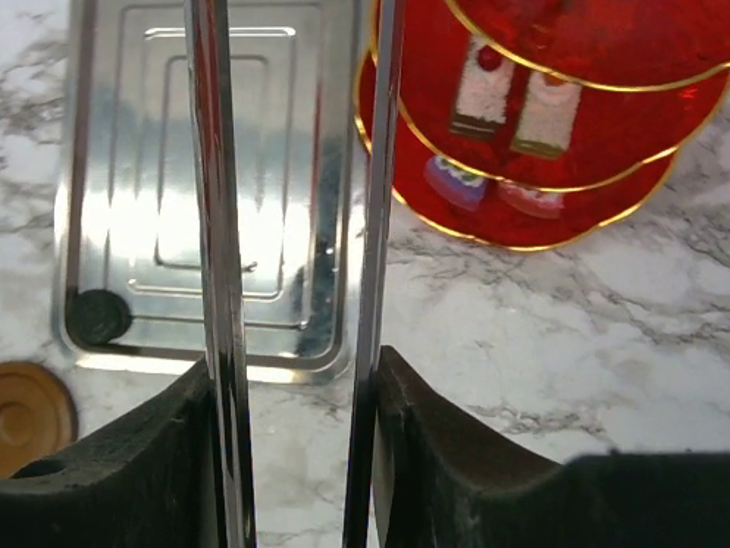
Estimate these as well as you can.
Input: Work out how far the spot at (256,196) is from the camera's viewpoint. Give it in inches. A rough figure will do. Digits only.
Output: 18
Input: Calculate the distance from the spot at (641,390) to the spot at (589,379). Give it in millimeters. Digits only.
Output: 38
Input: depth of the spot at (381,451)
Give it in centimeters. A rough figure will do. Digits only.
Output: 11
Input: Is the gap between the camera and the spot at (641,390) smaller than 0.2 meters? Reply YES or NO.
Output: NO
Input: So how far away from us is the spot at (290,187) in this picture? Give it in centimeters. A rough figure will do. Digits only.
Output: 47
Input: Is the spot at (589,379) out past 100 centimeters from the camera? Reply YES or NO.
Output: NO
